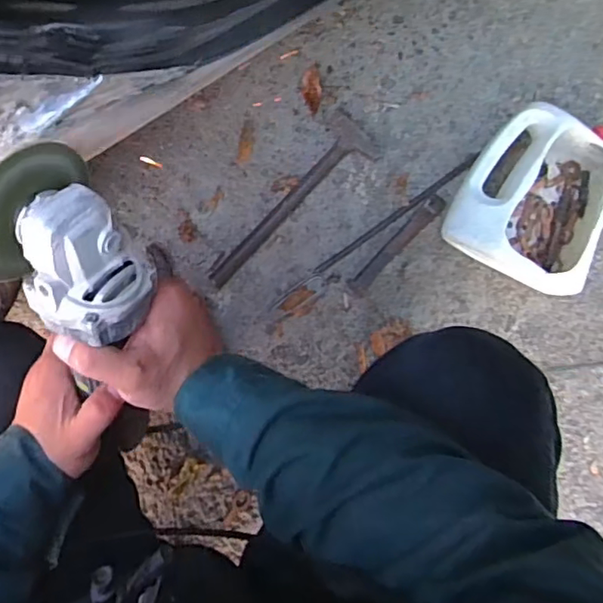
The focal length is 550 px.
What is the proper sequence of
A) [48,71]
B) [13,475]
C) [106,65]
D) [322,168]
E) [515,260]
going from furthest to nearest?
[322,168] → [515,260] → [13,475] → [106,65] → [48,71]

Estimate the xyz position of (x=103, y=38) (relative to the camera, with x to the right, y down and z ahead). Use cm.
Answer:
(-12.1, -16.1, 30.8)

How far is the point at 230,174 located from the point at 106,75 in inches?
16.80

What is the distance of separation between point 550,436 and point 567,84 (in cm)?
54.1

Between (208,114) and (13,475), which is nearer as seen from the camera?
(13,475)

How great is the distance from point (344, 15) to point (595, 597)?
28.48 inches

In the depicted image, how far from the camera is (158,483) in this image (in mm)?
752

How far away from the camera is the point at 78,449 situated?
0.419m

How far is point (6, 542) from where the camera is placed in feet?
1.311

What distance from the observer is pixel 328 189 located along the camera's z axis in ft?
2.461

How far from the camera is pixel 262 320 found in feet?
2.463

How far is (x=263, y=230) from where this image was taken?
734 millimetres

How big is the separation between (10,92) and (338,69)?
55.9 centimetres

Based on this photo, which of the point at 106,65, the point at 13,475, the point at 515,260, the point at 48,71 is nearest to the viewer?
the point at 48,71

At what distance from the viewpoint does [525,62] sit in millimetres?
750

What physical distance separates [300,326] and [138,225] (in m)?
0.258

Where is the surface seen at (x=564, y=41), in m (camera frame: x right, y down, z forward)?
(0.391, -0.387, 0.751)

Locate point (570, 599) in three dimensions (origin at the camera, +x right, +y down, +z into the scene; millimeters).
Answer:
(124, 131, 285)

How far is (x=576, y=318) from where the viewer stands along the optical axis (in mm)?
755

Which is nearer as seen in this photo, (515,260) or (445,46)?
(515,260)

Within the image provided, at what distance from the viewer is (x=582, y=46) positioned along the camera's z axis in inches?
29.99

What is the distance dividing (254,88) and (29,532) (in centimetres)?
58.0
